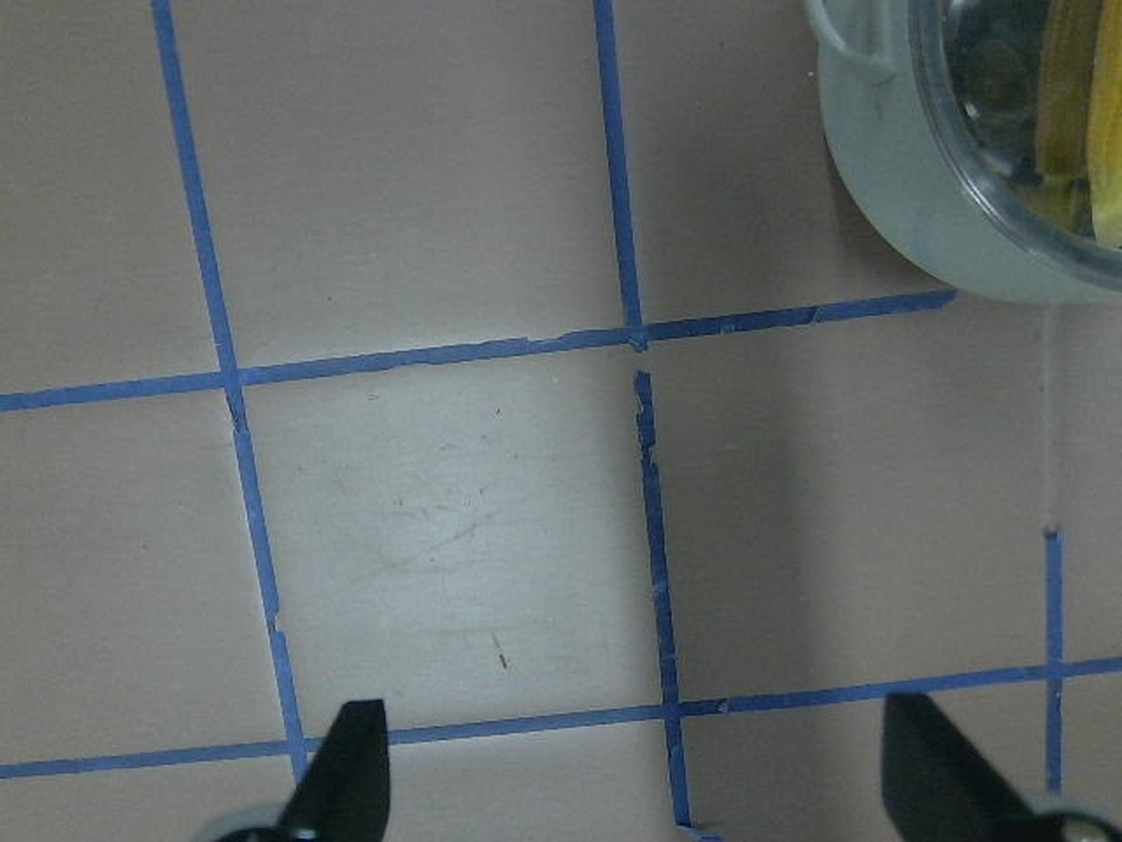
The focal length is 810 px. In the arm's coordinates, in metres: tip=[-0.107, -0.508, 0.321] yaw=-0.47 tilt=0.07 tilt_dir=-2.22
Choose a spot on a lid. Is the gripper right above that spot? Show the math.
Lid: pixel (1019, 78)
Spot straight below the gripper: (593, 427)
Error right in the image ≈ 0.212 m
Error up in the image ≈ 0.182 m
Image right, in the arm's axes = (cos(yaw), sin(yaw)) = (cos(-0.47), sin(-0.47)) = (0.892, -0.453)
Image up, in the arm's axes = (-sin(yaw), cos(yaw)) = (0.453, 0.892)
Move = error right × image right + error up × image up = 0.212 × (0.892, -0.453) + 0.182 × (0.453, 0.892) = (0.272, 0.066) m
New position = tip + move = (-0.107, -0.508) + (0.272, 0.066) = (0.165, -0.442) m
Distance to move = √(0.272² + 0.066²) = 0.280 m
Lined up (within 0.02 m)? 0.280 ≥ 0.02, so no
